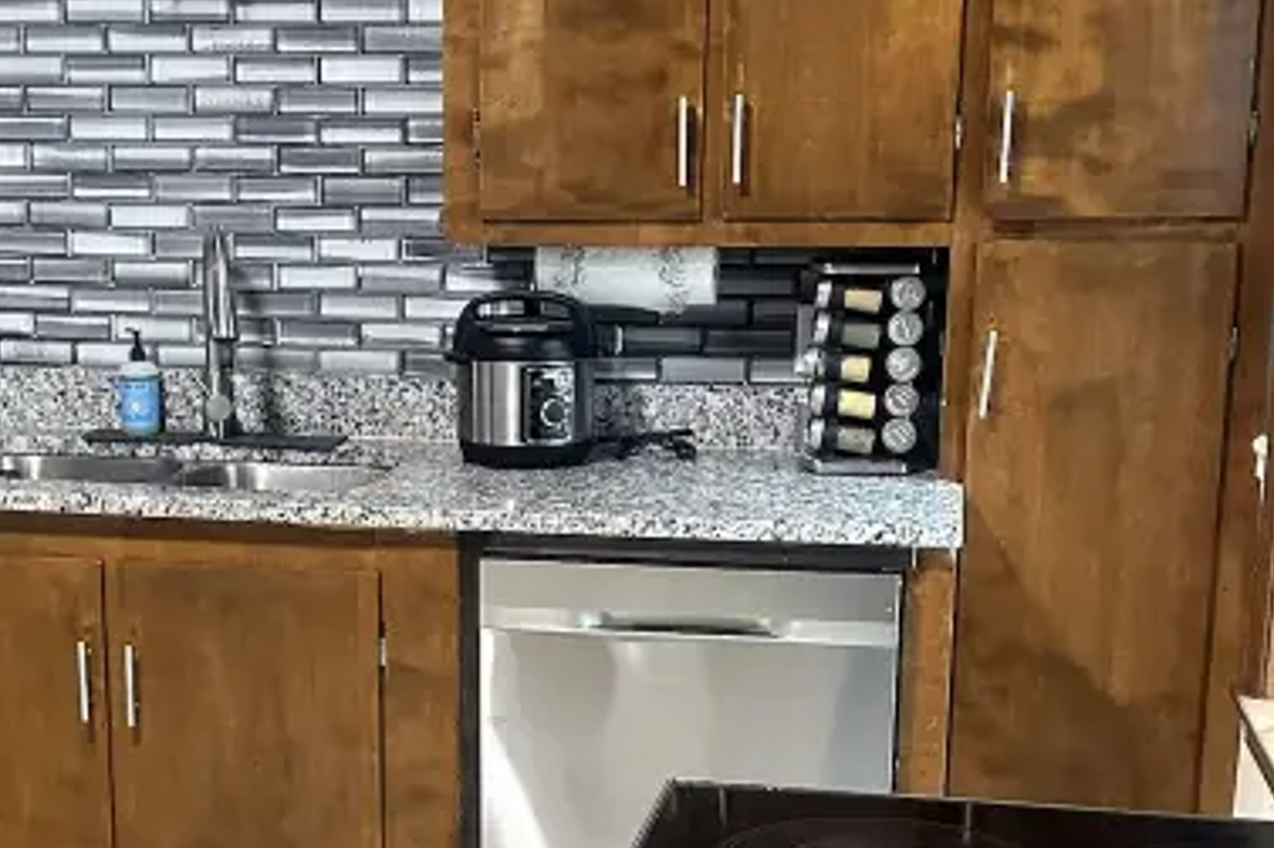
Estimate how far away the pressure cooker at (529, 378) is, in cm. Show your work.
Edges: (523, 290), (523, 469)
Actual size ≈ 29.5 cm
Size in pixels = 469 - 290 = 179 px
Focal length ≈ 2240 px
Depth = focal length × actual size / size in pixels = 2240 × 29.5 / 179 = 369.2 cm
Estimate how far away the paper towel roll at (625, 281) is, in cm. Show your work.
Edges: (533, 281), (718, 281)
Actual size ≈ 31.9 cm
Size in pixels = 718 - 533 = 185 px
Depth = focal length × actual size / size in pixels = 2240 × 31.9 / 185 = 386.2 cm
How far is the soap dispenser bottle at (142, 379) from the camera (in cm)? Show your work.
Edges: (134, 331), (144, 441)
Actual size ≈ 19.9 cm
Size in pixels = √((144 - 134)² + (441 - 331)²) = 110 px
Depth = focal length × actual size / size in pixels = 2240 × 19.9 / 110 = 405.2 cm
